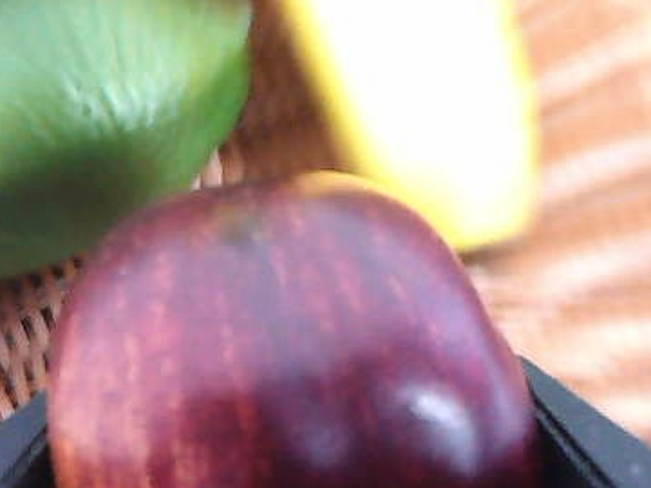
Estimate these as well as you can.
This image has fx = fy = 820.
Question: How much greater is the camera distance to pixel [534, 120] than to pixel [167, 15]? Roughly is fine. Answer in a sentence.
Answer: Pixel [534, 120] is farther by 0.03 meters.

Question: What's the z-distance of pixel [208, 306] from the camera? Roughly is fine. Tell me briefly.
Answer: Approximately 0.09 meters.

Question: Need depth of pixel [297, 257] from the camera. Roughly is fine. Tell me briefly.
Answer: Roughly 0.10 meters from the viewpoint.

